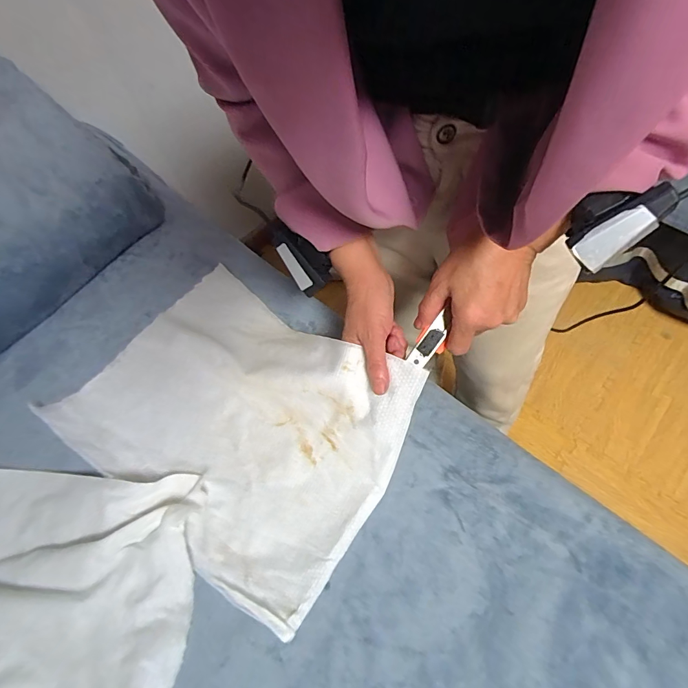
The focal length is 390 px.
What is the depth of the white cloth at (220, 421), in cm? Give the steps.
Edges: (33, 408), (307, 613)
Real span ≈ 38.2 cm
Apparent span = √((307 − 33)² + (613 − 408)²) = 342 px
Distance from the camera = focal length × real span ÷ apparent span = 390 × 38.2 ÷ 342 = 43.6 cm
